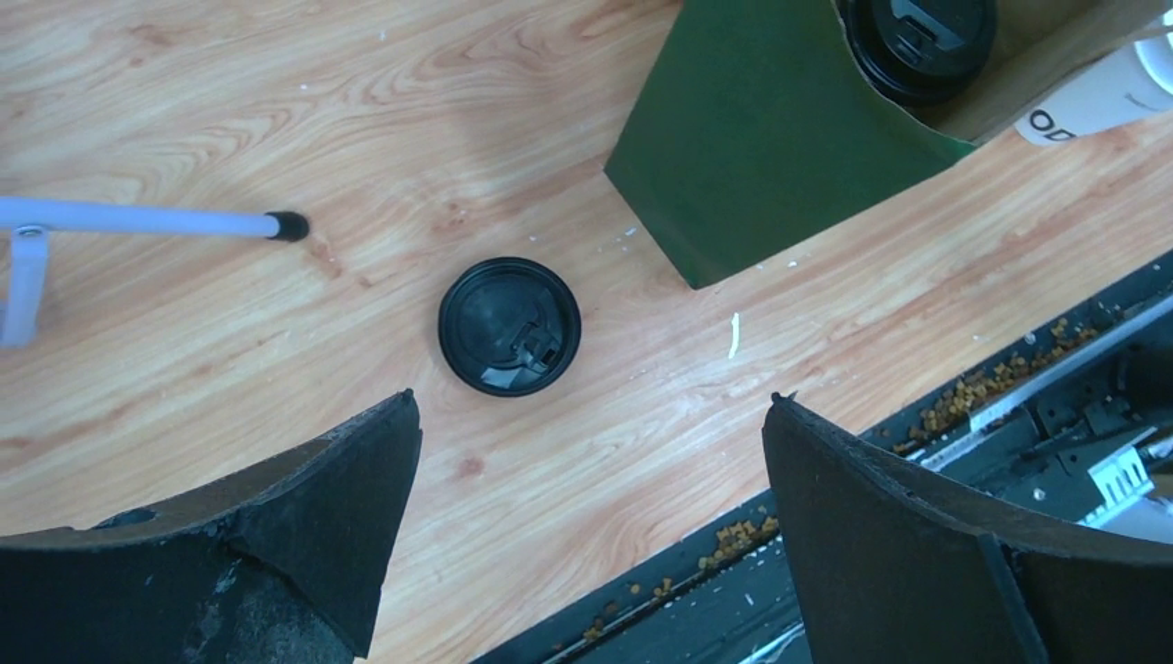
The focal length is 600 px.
### the depth at the black lid at (511, 324), in mm? Just the number.
397

### Hey, how wide's the black lid at (511, 324), in mm? Just the number.
92

